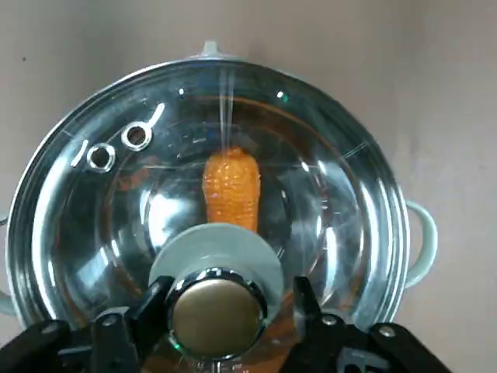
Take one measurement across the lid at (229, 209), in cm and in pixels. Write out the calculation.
Physical size: about 22.2 cm
Opposite edges: (25, 171), (406, 243)
Size in the image = sqrt((406 - 25)^2 + (243 - 171)^2) = 388 px
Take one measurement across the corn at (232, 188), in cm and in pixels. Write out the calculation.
Physical size: about 4.4 cm
Opposite edges: (203, 186), (259, 190)
Size in the image = sqrt((259 - 203)^2 + (190 - 186)^2) = 56 px
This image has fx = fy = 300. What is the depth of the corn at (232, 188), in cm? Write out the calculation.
Distance from the camera = focal length * physical size / size in the image = 300 * 4.4 / 56 = 23.6 cm
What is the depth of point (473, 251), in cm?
34.4
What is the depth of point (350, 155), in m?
0.186
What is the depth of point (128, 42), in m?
0.279
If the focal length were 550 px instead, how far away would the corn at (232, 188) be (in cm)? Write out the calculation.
Distance from the camera = focal length * physical size / size in the image = 550 * 4.4 / 56 = 43.2 cm
